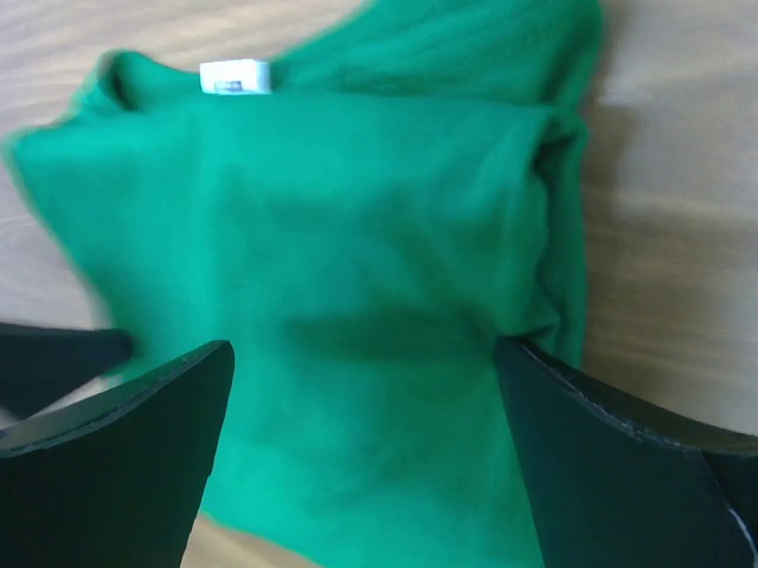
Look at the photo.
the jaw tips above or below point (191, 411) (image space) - above
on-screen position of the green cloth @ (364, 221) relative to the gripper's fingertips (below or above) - above
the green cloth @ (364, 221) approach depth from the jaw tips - 0.03 m
